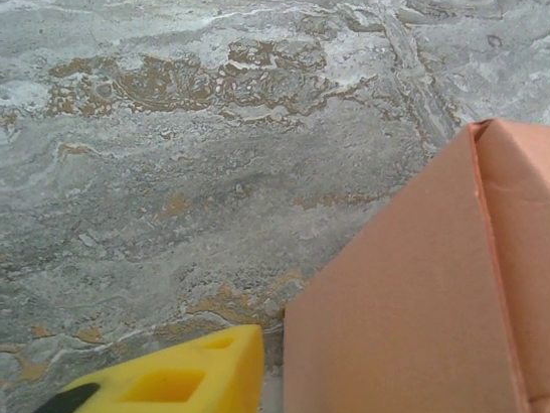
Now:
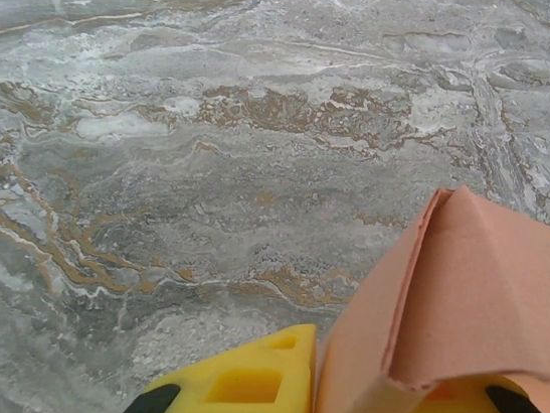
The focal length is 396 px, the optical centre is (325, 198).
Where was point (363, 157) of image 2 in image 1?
[285, 127]
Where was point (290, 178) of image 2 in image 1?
[202, 171]
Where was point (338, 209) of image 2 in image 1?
[270, 197]
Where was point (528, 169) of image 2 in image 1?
[455, 111]
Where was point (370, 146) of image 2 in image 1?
[290, 112]
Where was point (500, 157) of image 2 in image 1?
[426, 102]
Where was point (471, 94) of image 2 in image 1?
[383, 34]
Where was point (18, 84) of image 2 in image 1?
out of view
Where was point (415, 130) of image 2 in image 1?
[336, 85]
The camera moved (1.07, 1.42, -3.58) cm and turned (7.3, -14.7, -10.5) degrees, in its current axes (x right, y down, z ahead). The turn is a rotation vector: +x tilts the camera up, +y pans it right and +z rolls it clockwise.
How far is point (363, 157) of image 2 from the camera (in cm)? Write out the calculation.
Same point in image 1: (285, 127)
Lens distortion: small
With the camera's turn undone = (285, 127) rotated by (-7.3, 14.7, 10.5) degrees = (396, 181)
Parallax in x = 396 − 363 = 33 px
Pixels from centre = 396 − 325 = 71 px
Depth = (focal length × move right − pixels from centre × move ahead) / parallax = (396 × 1.07 − 71 × (-3.58)) / 33 = (423.72 − (-254.18)) / 33 = 677.9 / 33 = 20.5 cm
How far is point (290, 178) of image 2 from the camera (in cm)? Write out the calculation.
Same point in image 1: (202, 171)
Lens distortion: small
With the camera's turn undone = (202, 171) rotated by (-7.3, 14.7, 10.5) degrees = (309, 210)
Parallax in y = 210 − 178 = 32 px
Pixels from centre = 210 − 198 = 12 px
Depth = (focal length × move down − pixels from centre × move ahead) / parallax = (396 × 1.42 − 12 × (-3.58)) / 32 = (562.32 − (-42.96)) / 32 = 605.28 / 32 = 18.9 cm
